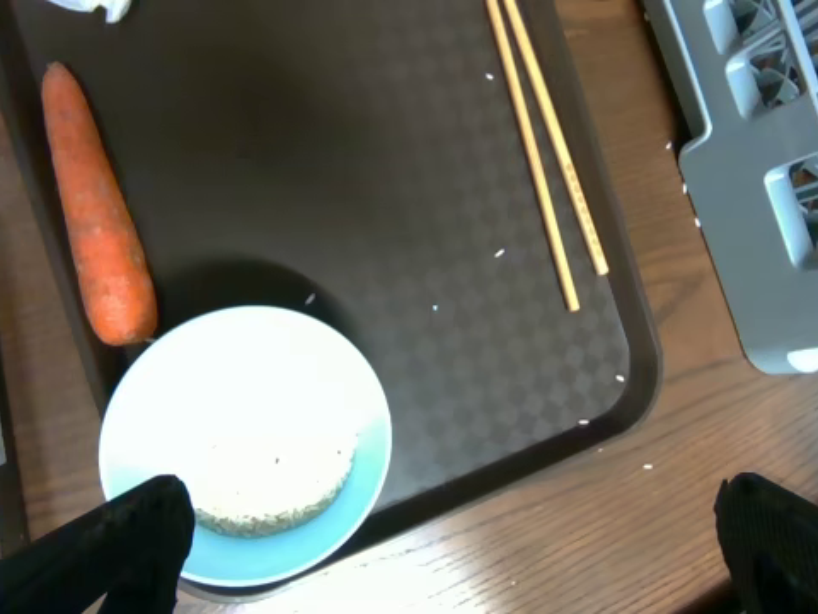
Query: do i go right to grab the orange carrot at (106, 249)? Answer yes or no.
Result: No
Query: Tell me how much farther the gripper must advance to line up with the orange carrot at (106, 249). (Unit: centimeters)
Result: 16.2 cm
